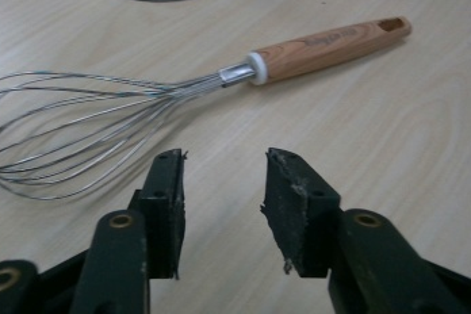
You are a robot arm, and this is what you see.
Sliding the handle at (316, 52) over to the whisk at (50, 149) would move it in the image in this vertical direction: down.
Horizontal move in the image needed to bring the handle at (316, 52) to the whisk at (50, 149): left.
